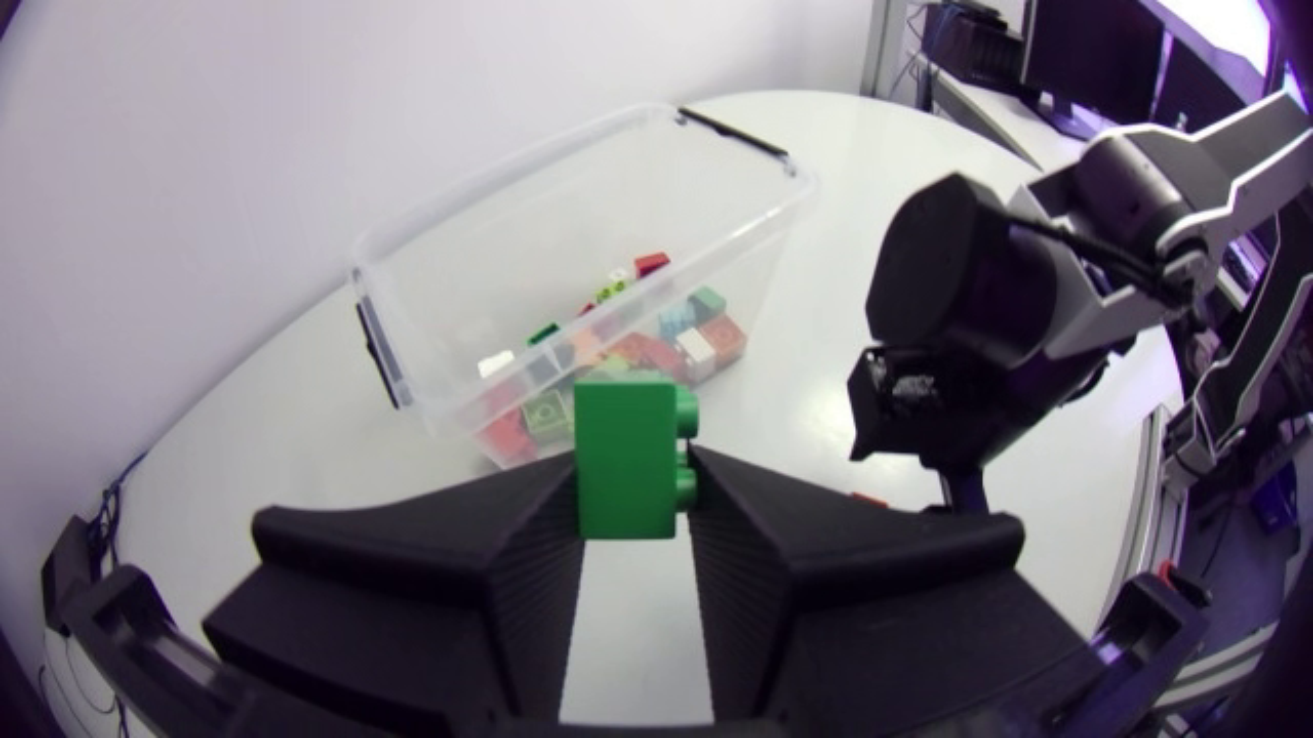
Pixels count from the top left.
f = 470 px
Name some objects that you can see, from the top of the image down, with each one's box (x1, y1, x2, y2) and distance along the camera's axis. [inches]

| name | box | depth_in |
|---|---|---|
| clear plastic storage box | [351, 105, 814, 467] | 17.8 |
| blue toy brick | [659, 301, 695, 342] | 10.9 |
| red toy brick | [698, 314, 747, 369] | 13.8 |
| white toy brick | [675, 328, 716, 383] | 13.6 |
| red toy brick | [607, 332, 648, 365] | 10.4 |
| red toy brick | [642, 336, 687, 383] | 11.6 |
| red toy brick | [480, 410, 538, 463] | 9.6 |

